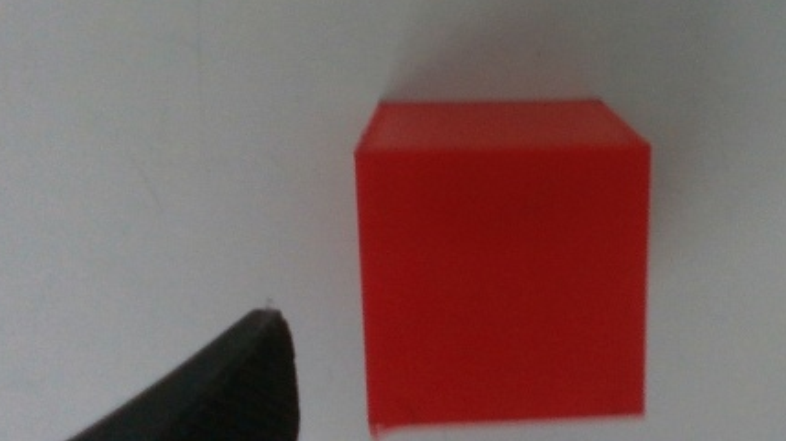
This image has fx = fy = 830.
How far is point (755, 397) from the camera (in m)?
0.198
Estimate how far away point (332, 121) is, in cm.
17.7
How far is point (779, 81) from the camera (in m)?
0.182
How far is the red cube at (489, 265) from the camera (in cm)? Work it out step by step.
Actual size ≈ 4.7 cm
Endpoints: (361, 269), (645, 262)
Size in pixels = √((645 - 361)² + (269 - 262)²) = 284 px
Depth = focal length × actual size / size in pixels = 830 × 4.7 / 284 = 13.7 cm
